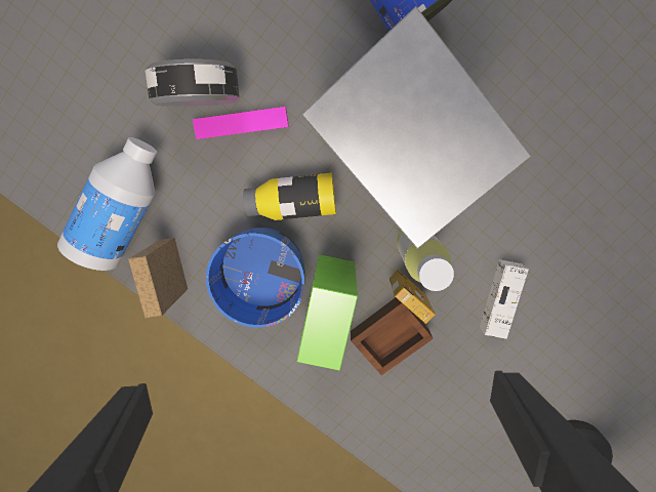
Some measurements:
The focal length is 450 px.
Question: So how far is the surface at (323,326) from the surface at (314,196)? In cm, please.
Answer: 13.2 centimetres

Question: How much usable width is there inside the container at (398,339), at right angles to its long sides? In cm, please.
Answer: 4.2 centimetres

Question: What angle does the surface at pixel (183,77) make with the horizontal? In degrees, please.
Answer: 7°

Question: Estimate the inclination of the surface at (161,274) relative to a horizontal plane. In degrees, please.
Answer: 90°

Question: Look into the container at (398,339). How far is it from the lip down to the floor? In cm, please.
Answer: 1.9 centimetres

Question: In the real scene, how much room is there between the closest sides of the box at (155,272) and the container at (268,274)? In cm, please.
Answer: 4.1 centimetres

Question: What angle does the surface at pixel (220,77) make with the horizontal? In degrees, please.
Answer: 54°

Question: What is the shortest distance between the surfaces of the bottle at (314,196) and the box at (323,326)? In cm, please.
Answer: 4.9 centimetres

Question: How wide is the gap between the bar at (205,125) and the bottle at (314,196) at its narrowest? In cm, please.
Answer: 5.3 centimetres

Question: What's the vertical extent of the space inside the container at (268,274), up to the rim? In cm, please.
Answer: 4.5 centimetres

